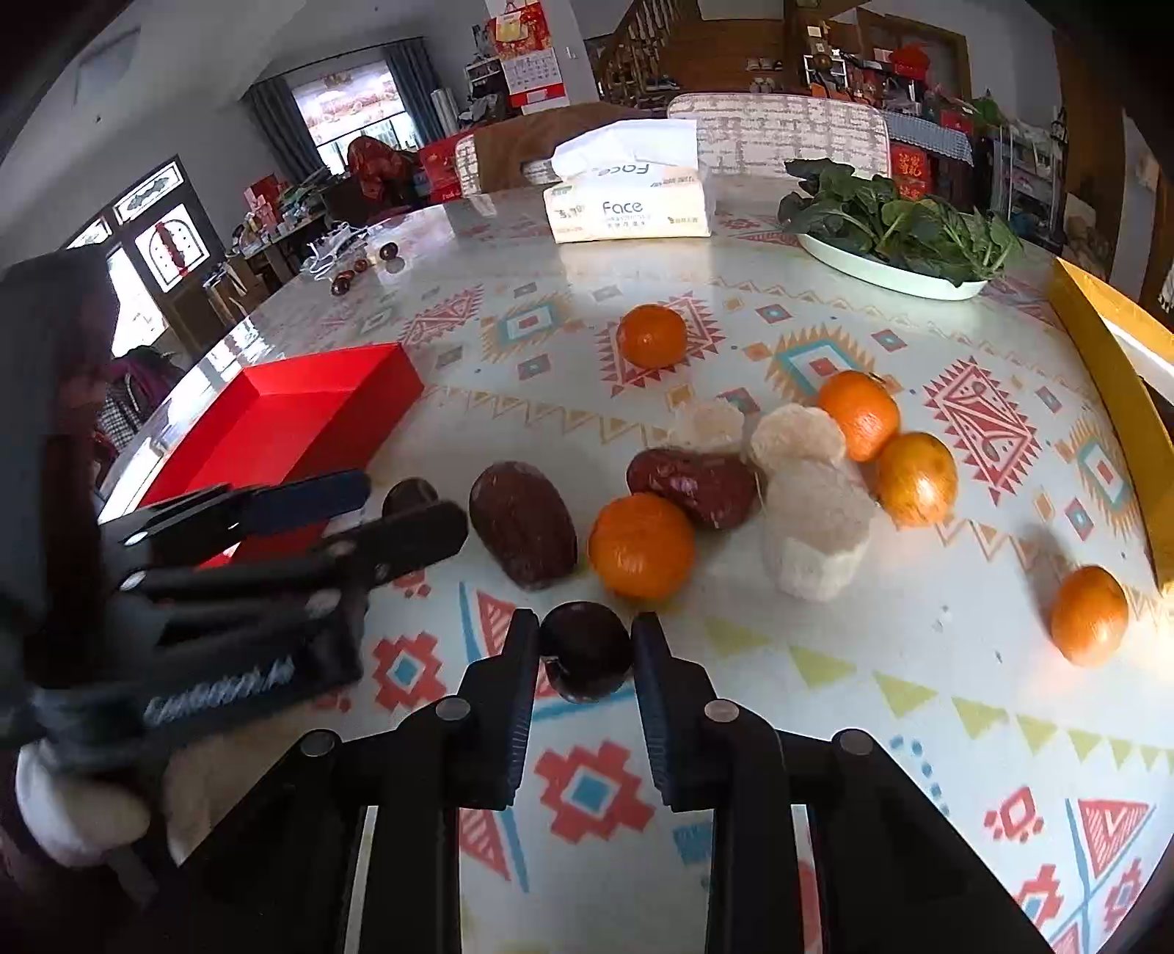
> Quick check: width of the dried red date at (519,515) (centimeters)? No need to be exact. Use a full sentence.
A gripper closing on the dried red date at (519,515) needs an opening of about 3 centimetres.
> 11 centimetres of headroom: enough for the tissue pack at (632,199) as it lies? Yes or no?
yes
